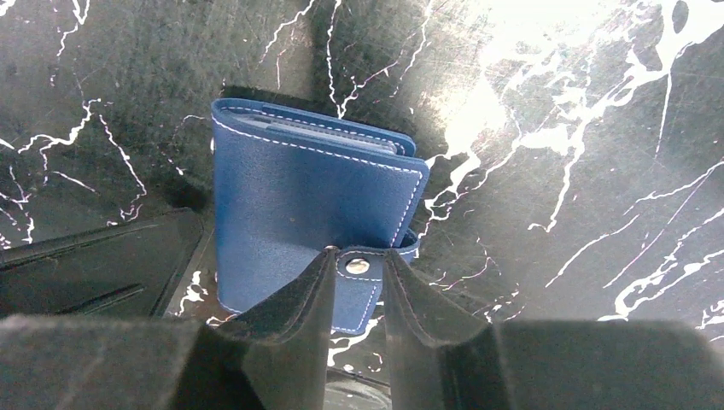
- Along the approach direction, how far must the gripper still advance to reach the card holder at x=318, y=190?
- 0.4 in
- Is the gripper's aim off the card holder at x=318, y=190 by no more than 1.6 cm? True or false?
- false
